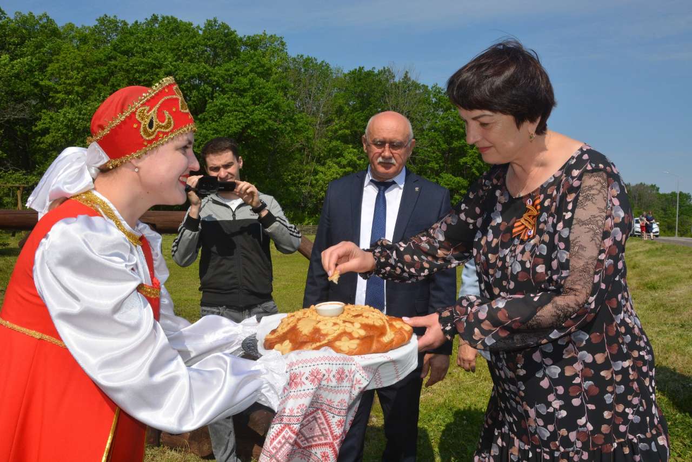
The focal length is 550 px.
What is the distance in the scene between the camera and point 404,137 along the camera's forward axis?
4.81m

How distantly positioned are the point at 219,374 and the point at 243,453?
3.22 meters

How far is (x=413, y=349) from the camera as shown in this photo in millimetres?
2668

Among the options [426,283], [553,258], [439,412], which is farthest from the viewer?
[439,412]

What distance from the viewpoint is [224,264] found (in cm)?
517

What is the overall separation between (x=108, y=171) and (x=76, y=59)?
42.4 meters

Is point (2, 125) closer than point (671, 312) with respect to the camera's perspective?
No

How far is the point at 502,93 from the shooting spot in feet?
7.86

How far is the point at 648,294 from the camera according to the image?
14859 millimetres

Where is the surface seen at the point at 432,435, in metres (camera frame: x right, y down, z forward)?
(0.91, 2.16, 5.80)

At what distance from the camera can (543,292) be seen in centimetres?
229

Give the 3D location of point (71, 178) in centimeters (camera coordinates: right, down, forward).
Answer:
(-125, -24, 250)

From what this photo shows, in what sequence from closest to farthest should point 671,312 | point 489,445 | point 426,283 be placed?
point 489,445 → point 426,283 → point 671,312

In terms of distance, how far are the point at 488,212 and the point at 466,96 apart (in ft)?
2.13

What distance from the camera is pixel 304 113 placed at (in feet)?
169

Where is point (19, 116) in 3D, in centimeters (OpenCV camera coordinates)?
(-2160, -759, 3634)

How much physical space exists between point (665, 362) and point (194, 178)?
739cm

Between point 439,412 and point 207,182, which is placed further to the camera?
point 439,412

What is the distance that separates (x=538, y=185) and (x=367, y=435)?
4.06 meters

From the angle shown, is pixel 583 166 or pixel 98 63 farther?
pixel 98 63

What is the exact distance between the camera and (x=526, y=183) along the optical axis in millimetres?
2588

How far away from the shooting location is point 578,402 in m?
2.38

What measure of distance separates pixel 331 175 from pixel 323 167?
147cm
